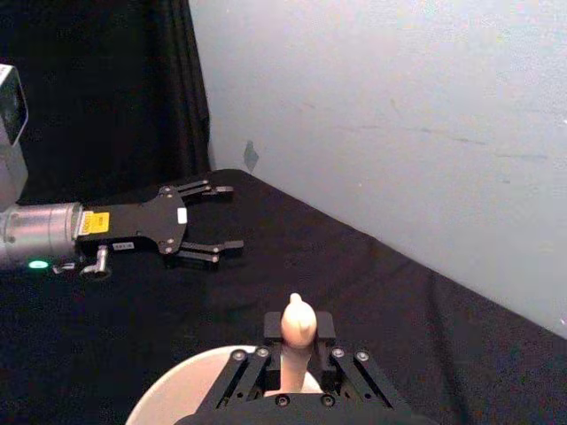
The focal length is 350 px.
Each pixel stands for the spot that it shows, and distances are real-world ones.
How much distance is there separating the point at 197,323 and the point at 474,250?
0.335 m

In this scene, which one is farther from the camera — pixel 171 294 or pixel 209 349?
pixel 171 294

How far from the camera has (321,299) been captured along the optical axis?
16.57 inches

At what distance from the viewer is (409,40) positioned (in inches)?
15.80

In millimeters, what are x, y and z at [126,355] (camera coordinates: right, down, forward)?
(-158, 146, 353)

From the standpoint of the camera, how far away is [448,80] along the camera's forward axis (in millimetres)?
378

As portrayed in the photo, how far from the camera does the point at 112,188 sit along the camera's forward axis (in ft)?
3.053

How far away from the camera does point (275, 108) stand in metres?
0.667

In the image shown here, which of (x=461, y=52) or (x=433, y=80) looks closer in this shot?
(x=461, y=52)

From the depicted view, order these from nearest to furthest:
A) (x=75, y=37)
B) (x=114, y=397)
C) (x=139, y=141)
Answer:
(x=114, y=397) → (x=75, y=37) → (x=139, y=141)

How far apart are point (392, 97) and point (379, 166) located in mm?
96

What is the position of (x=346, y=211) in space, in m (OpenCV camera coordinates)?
(0.109, -0.003, 0.584)

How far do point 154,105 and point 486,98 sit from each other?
2.612 ft

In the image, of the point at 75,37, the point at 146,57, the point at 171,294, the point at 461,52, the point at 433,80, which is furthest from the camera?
the point at 146,57

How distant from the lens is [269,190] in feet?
2.380

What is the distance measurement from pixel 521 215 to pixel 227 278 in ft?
1.151

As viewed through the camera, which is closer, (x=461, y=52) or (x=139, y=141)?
(x=461, y=52)

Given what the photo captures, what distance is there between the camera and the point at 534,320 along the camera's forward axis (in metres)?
0.379

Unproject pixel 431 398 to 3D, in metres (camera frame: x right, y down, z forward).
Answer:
(0.129, 0.160, 0.298)

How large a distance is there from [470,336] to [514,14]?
311 mm

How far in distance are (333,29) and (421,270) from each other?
354 mm

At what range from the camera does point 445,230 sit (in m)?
0.438

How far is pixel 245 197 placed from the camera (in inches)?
27.72
